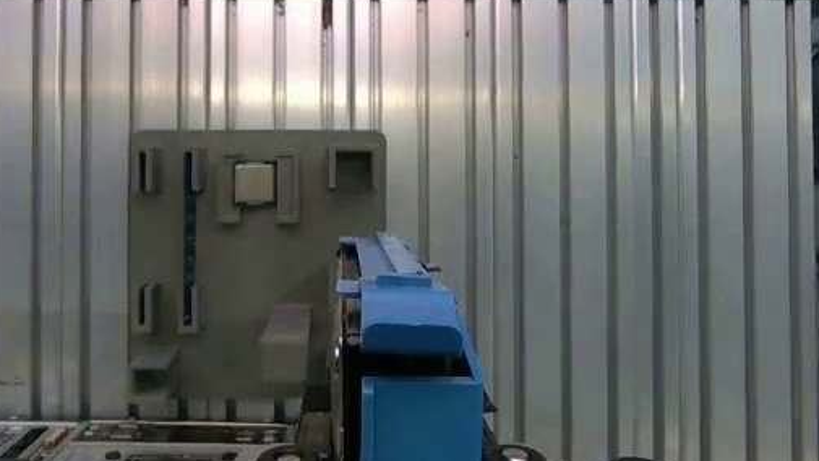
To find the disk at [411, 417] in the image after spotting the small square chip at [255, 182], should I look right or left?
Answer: Right.
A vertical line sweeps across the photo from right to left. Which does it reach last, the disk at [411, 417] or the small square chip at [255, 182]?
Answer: The small square chip.
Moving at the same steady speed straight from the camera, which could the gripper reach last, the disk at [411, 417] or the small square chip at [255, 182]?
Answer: The small square chip.
